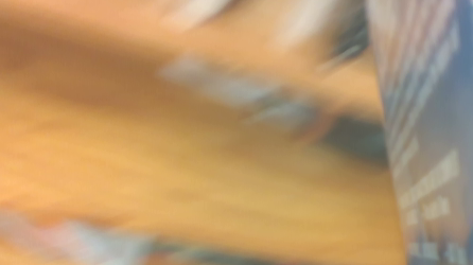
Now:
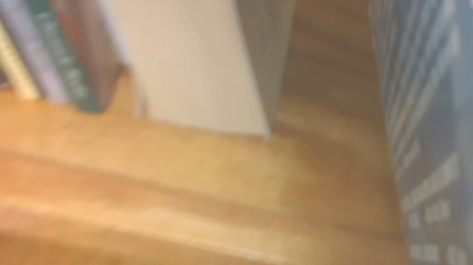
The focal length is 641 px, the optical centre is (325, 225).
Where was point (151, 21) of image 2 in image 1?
out of view
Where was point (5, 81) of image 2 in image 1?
out of view
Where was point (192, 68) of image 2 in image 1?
out of view
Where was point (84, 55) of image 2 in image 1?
out of view
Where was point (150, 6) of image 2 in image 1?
out of view
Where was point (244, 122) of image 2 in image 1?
out of view
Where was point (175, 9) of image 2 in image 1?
out of view
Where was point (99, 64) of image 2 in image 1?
out of view
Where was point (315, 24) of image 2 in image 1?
out of view
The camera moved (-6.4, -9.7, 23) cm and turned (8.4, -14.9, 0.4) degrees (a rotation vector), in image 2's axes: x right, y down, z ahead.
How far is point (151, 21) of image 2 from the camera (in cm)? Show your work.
Same point in image 1: out of view, so can't triangulate
Depth by eye: about 18.3 cm
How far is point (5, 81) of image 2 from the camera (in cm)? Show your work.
Same point in image 1: out of view, so can't triangulate
Depth by eye: about 20.5 cm
